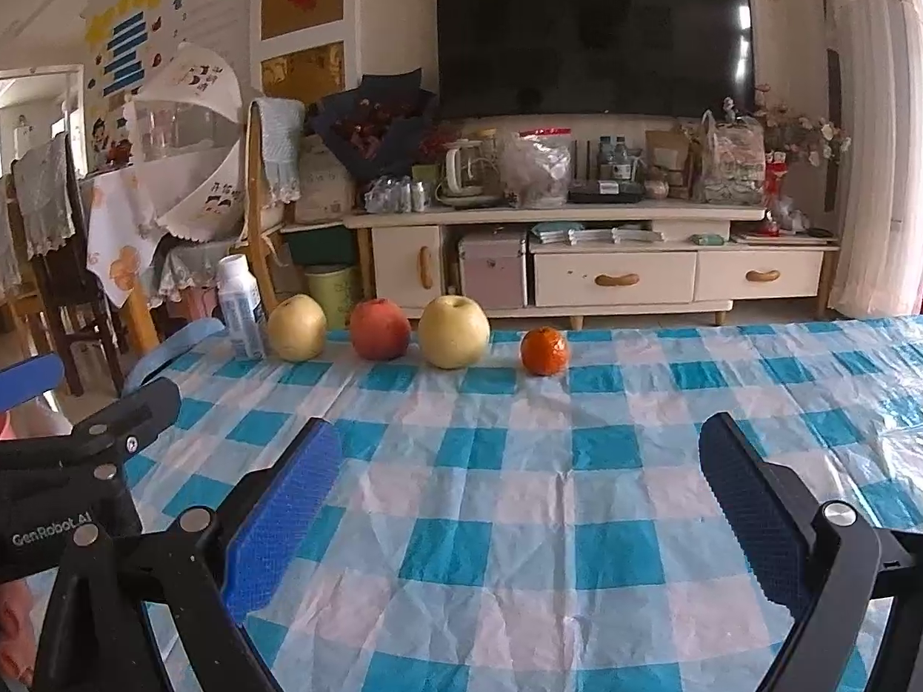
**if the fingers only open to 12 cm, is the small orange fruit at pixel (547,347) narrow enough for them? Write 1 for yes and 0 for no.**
1

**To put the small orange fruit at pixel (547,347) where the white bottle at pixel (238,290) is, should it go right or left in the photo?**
left

